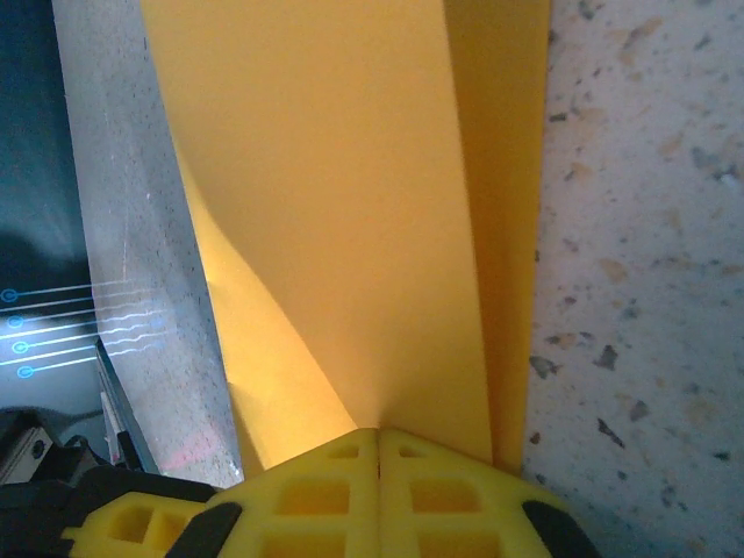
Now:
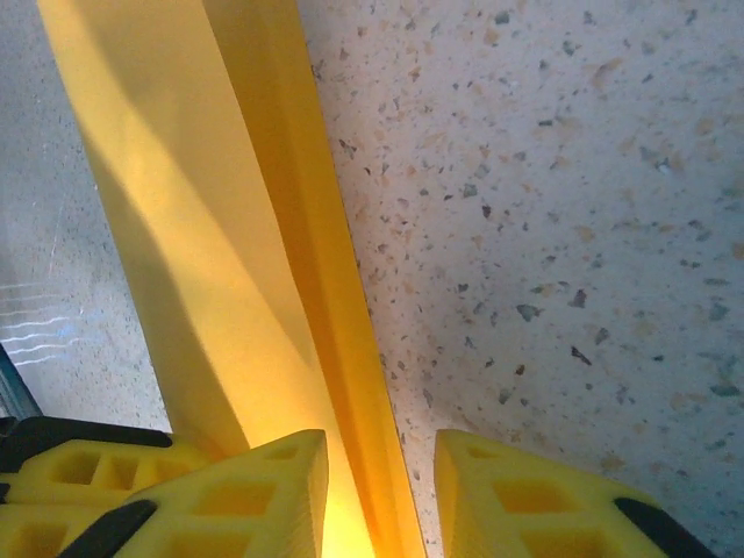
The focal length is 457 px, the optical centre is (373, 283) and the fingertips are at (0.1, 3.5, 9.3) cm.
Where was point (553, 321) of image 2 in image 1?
[575, 383]
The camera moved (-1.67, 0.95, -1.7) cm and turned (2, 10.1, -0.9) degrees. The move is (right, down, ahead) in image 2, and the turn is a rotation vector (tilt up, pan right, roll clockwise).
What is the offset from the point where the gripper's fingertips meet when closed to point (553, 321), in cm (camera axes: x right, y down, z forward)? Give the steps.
Same point in image 1: (575, 383)
Lens distortion: small
With the camera's turn undone = (575, 383) rotated by (-2, -10.1, 0.9) degrees = (484, 396)
Parallax in y = 396 − 321 = 75 px
Pixels from centre = 396 − 283 = 113 px
Depth = (focal length × move down − pixels from centre × move ahead) / parallax = (457 × 0.95 − 113 × (-1.7)) / 75 = (434.15 − (-192.1)) / 75 = 626.25 / 75 = 8.3 cm
Right of the camera = (x − centre x) × depth / focal length = (553 − 373) × 8.3 / 457 = 3.3 cm
Down from the camera = (y − centre y) × depth / focal length = (321 − 283) × 8.3 / 457 = 0.7 cm
Offset = (right, down, depth) − fingertips = (3.3, 0.7, 8.3) − (0.1, 3.5, 9.3) = (3.2, -2.8, -1.0) cm
Between the fingers? no
